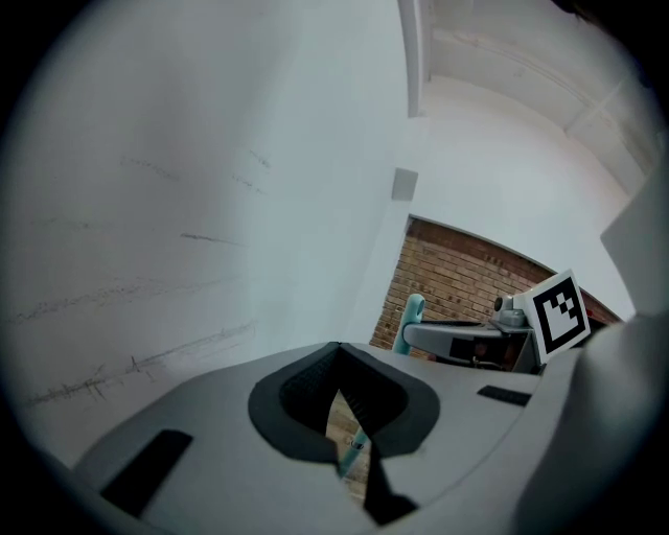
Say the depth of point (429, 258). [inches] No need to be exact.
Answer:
41 in
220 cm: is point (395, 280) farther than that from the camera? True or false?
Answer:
false
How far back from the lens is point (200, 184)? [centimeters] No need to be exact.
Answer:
9 cm
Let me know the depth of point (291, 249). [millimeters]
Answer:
237 mm
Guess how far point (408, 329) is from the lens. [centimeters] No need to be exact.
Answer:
16 cm
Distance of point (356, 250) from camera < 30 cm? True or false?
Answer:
false
